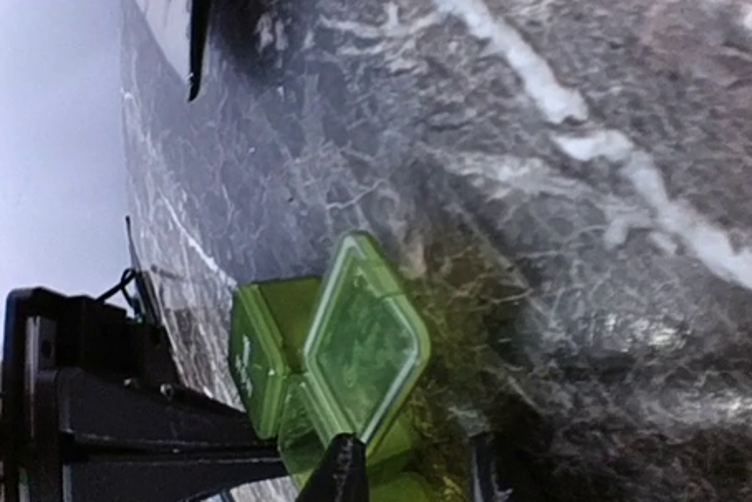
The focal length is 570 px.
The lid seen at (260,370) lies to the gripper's left.
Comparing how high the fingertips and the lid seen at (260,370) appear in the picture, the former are lower.
